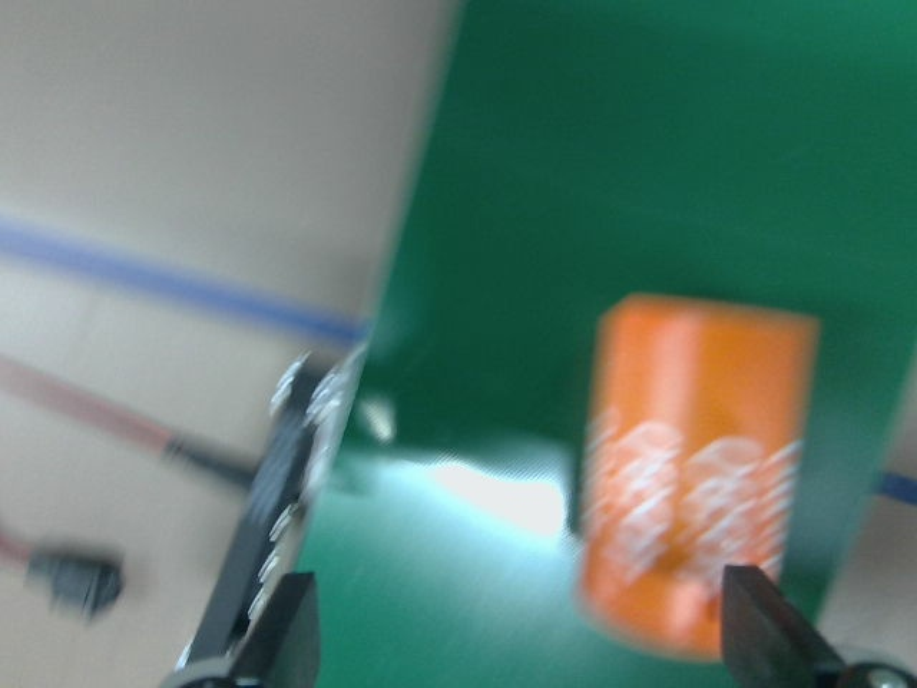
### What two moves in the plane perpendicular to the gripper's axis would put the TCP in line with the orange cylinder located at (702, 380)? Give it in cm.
right by 4.7; up by 4.8

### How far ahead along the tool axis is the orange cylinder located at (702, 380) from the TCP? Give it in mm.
11

